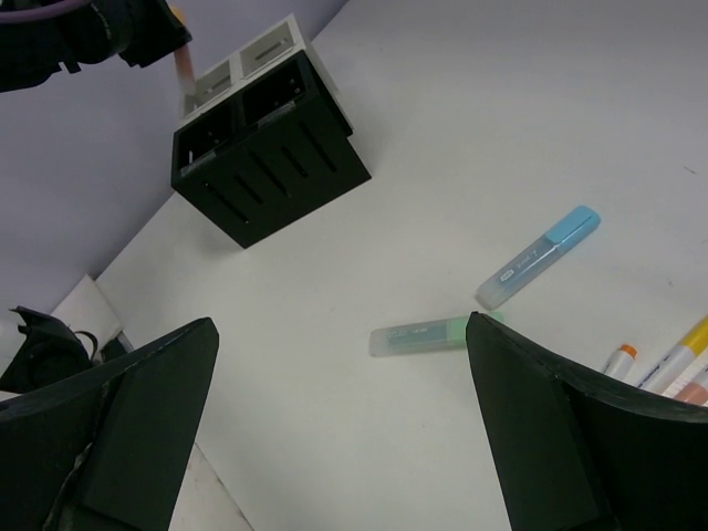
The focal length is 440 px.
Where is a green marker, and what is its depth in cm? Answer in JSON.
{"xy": [431, 336], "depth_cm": 36.4}
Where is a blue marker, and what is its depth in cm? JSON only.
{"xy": [539, 256], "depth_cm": 35.7}
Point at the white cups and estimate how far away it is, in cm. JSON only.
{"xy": [263, 50], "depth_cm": 56.7}
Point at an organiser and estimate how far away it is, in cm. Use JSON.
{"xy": [270, 160], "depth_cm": 46.3}
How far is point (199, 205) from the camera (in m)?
0.48
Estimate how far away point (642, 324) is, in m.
0.31
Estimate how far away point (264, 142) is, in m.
0.44
